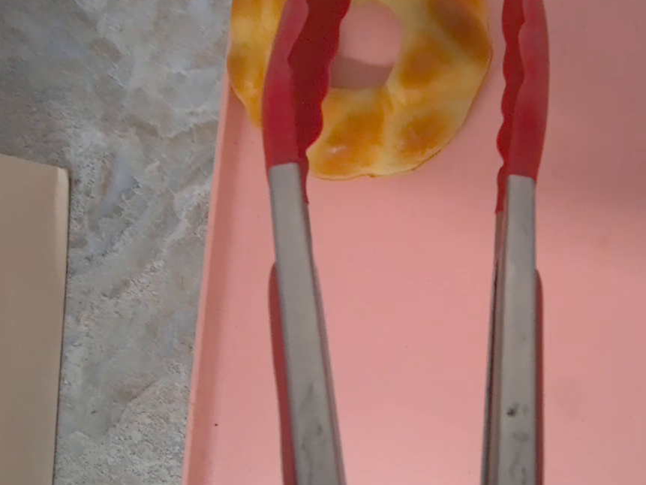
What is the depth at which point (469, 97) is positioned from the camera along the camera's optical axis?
18.7cm

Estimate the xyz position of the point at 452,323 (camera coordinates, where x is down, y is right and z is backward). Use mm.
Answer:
(32, 54, -203)

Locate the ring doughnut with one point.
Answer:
(425, 79)

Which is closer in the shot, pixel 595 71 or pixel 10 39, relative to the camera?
pixel 595 71

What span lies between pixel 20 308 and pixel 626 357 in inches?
9.82

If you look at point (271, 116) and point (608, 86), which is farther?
point (608, 86)

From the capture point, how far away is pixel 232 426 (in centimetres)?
23.1

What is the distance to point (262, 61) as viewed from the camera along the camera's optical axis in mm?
205

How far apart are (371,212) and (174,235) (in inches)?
3.63

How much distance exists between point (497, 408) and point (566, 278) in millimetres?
131

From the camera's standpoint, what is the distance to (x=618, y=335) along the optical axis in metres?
0.183

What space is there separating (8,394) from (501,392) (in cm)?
21.9

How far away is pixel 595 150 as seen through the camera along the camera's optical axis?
0.188 m

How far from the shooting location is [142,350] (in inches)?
9.85

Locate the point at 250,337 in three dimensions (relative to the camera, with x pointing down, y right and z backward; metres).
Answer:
(0.039, -0.029, -0.230)

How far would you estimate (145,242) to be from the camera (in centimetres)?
25.1

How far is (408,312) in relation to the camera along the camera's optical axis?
209mm

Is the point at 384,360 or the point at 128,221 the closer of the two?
the point at 384,360
